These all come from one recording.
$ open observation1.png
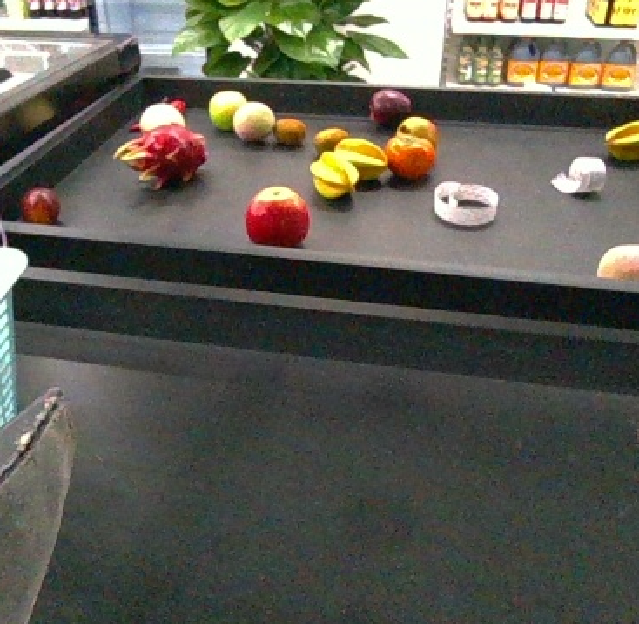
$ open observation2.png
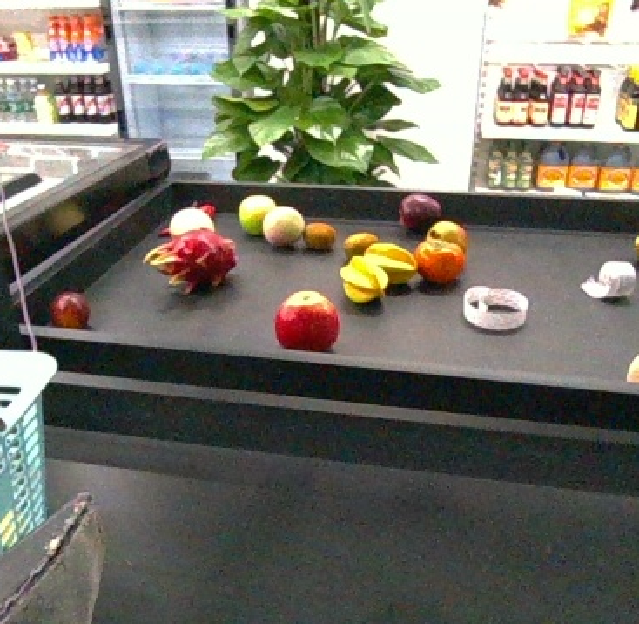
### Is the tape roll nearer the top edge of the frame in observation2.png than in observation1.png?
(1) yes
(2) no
(2) no

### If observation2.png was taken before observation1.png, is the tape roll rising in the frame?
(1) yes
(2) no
(1) yes

